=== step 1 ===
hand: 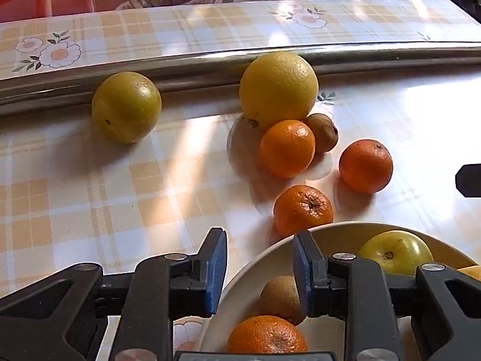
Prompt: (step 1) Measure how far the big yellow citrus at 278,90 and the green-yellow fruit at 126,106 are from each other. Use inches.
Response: About 4.0 in.

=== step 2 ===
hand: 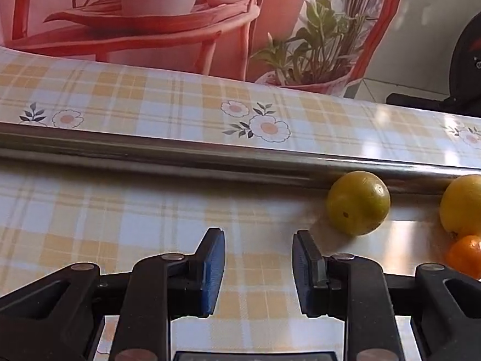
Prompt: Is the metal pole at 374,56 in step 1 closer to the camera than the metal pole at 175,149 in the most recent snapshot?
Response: No.

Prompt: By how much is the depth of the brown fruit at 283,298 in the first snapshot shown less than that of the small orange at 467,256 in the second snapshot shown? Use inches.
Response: 3.3 in.

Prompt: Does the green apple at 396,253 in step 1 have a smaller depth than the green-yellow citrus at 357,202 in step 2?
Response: Yes.

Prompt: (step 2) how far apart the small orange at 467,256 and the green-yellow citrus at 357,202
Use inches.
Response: About 3.9 in.

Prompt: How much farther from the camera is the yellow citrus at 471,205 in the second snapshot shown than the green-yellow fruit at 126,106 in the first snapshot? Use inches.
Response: 1.7 in.

